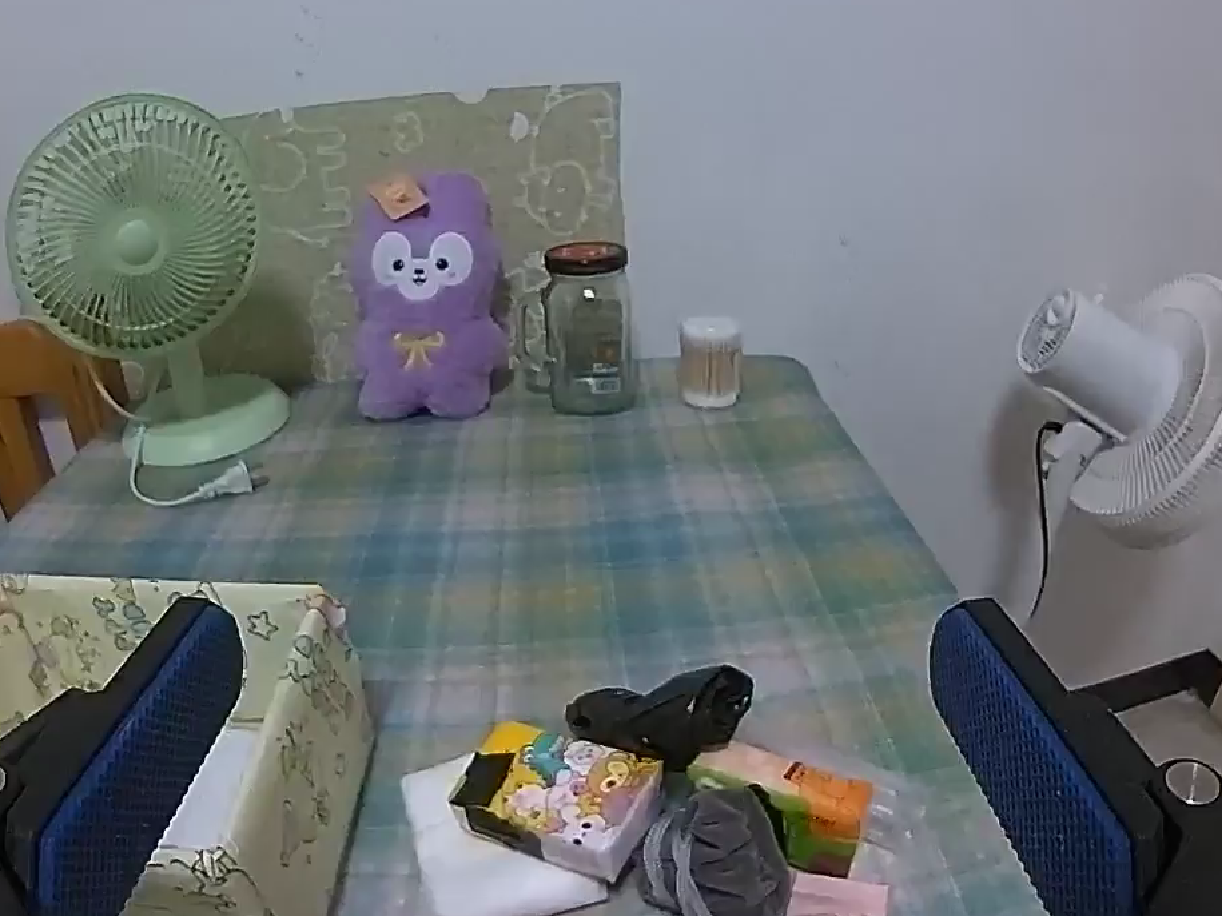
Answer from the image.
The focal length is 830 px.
[request] From the camera's view, which way should the purple plush toy be slid if it is meant to get closer to the green desk fan near <130, 212> sideways: right or left?
[reply] left
[request] Sweeping across the image from its right edge, which of the purple plush toy or the green desk fan near <130, 212> would the gripper draw level with first?
[reply] the purple plush toy
